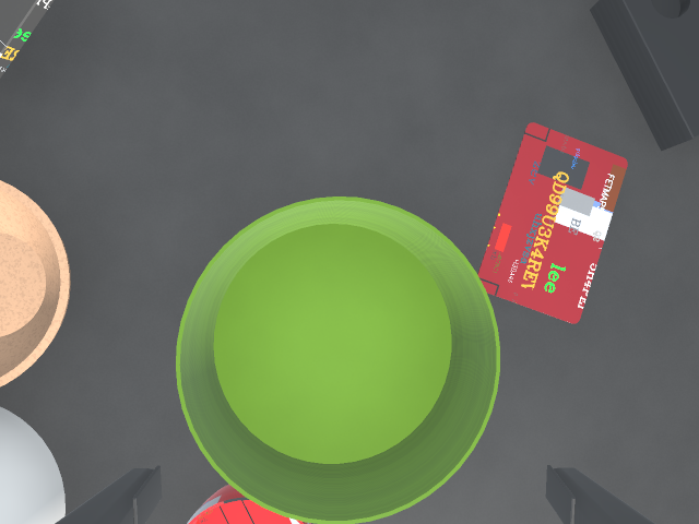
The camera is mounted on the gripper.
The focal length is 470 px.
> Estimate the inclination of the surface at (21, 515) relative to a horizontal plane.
89 degrees
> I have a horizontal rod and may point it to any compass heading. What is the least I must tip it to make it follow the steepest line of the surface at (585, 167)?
0 degrees
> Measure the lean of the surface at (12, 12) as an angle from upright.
73 degrees
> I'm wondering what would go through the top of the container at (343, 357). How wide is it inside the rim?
11 centimetres
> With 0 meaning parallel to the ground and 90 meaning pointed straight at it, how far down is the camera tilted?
84 degrees
